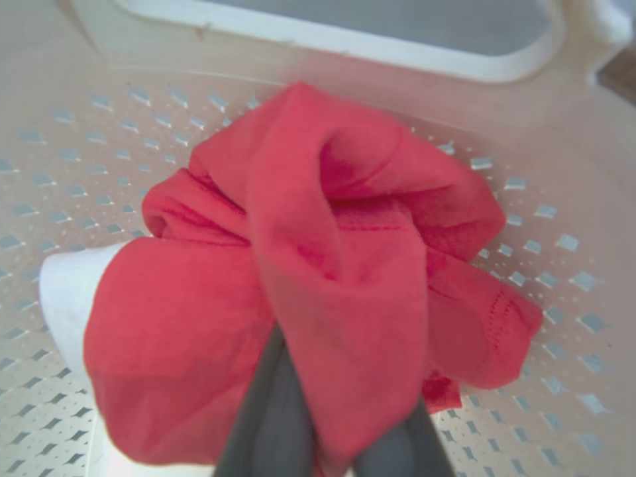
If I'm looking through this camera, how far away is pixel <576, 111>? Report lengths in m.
Approx. 0.062 metres.
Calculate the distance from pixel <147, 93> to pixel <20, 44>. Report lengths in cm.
Approx. 3.0 centimetres.
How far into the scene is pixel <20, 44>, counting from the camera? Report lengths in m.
Approx. 0.079 metres.
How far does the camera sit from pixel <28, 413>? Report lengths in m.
Approx. 0.151 metres.
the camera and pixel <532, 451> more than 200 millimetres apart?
No.
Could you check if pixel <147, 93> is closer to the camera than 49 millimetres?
No.
